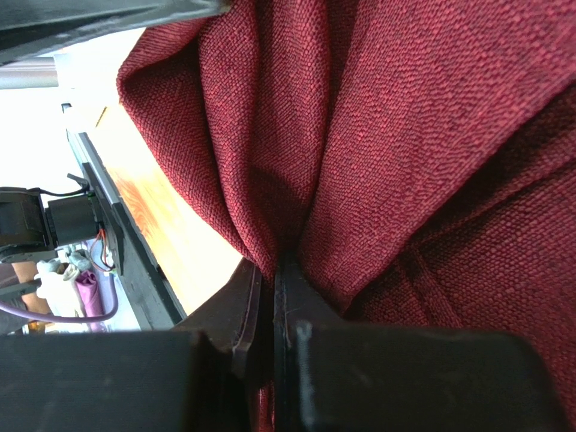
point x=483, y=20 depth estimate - 2.9 inches.
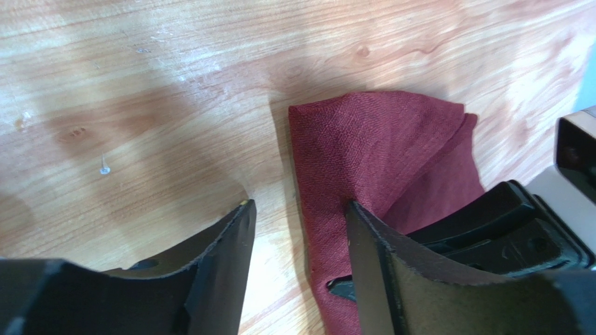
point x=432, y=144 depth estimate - 8.8 inches.
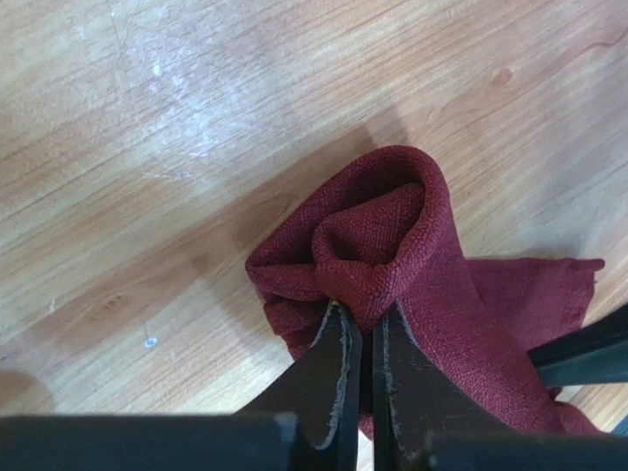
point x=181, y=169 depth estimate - 5.4 inches.
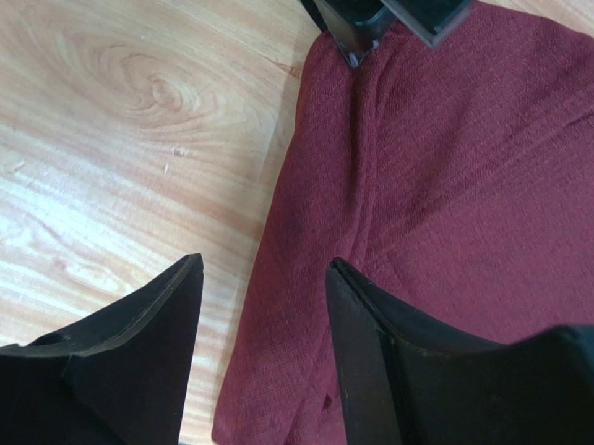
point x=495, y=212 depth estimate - 8.7 inches.
